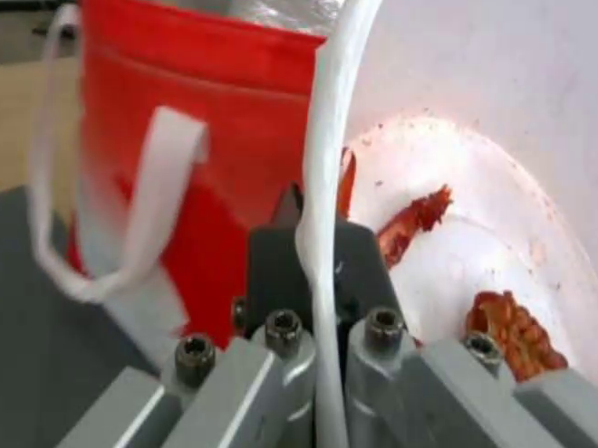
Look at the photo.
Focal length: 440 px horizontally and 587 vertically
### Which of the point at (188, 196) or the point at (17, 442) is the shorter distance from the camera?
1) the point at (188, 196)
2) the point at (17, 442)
1

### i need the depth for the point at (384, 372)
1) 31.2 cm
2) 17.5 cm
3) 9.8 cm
3

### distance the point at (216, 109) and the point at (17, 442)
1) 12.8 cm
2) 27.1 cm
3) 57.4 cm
2

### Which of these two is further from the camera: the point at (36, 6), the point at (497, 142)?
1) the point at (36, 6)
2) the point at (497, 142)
1

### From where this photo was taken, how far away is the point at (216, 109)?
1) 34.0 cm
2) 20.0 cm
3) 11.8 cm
2

